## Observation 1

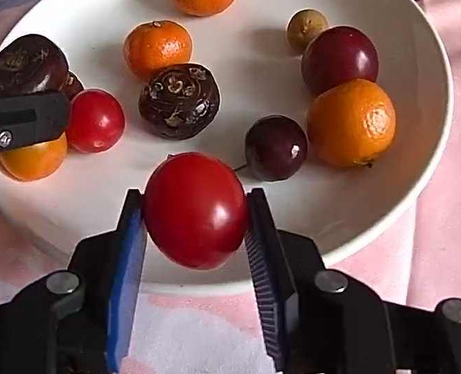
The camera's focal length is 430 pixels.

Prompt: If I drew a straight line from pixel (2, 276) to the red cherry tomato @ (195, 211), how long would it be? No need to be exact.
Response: 13 cm

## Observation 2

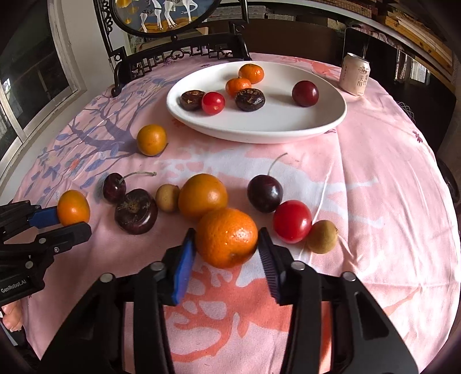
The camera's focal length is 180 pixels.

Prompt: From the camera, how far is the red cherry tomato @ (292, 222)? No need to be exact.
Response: 11 cm

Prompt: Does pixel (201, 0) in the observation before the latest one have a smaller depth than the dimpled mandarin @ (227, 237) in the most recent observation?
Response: no

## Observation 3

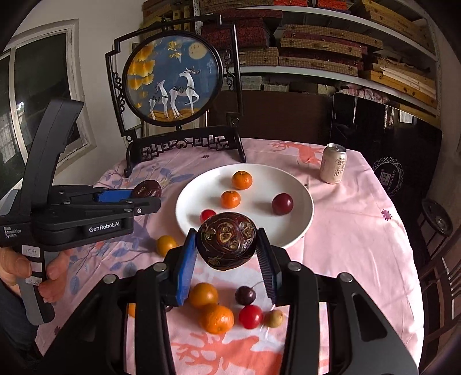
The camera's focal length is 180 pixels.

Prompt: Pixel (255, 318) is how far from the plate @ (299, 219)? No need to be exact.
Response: 18 cm

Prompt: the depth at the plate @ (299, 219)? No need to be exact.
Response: 29 cm

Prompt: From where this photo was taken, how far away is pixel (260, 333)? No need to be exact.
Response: 16 cm

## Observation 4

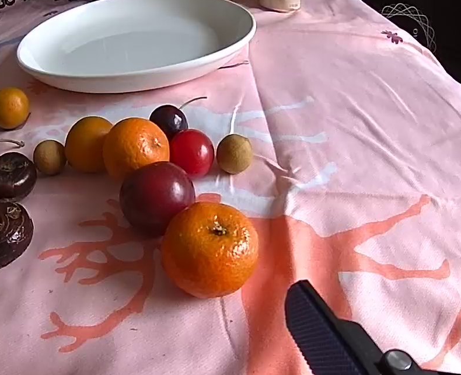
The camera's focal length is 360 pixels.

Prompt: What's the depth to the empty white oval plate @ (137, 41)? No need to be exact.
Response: 37 cm

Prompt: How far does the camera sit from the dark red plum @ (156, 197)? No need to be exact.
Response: 18 cm

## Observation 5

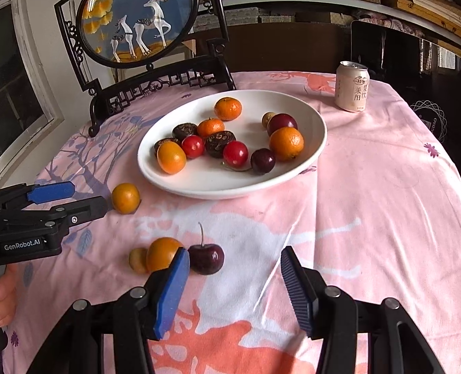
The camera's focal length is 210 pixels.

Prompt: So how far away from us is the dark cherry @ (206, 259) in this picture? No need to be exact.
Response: 16 cm

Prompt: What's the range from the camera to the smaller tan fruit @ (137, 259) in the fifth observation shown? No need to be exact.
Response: 17 cm

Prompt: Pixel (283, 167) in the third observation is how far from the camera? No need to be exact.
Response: 47 cm

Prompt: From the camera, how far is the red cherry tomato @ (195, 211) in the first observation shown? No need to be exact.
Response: 11 cm

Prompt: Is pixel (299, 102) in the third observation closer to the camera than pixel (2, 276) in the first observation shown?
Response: no

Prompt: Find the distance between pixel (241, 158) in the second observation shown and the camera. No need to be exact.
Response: 17 cm

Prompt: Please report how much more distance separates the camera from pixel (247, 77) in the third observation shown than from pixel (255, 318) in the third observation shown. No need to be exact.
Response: 89 cm

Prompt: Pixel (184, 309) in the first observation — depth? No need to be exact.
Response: 17 cm

